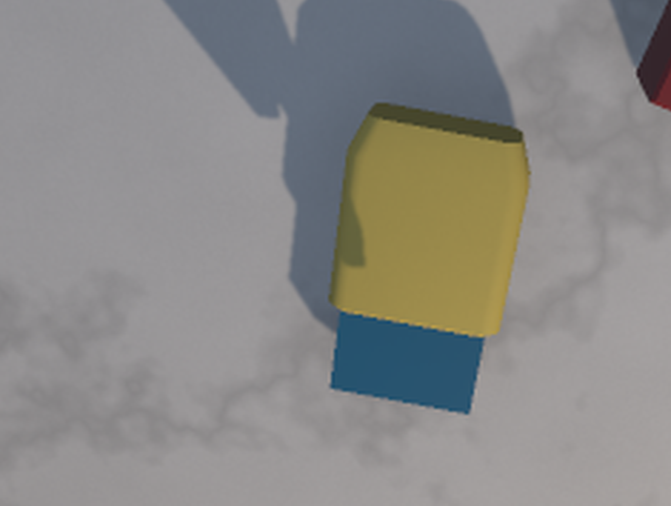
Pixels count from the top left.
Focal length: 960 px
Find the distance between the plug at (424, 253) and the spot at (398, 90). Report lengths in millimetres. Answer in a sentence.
From the plug at (424, 253) to the spot at (398, 90) it is 26 millimetres.
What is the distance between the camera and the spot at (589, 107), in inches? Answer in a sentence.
The camera sees the spot at (589, 107) at a depth of 5.6 inches.
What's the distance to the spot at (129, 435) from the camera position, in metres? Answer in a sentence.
The estimated depth of the spot at (129, 435) from the camera is 0.182 metres.
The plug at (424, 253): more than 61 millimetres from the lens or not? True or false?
true
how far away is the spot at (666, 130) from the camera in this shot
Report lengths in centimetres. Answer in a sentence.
Seen from the camera, the spot at (666, 130) lies at a depth of 14.2 centimetres.
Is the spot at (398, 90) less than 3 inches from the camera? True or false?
false
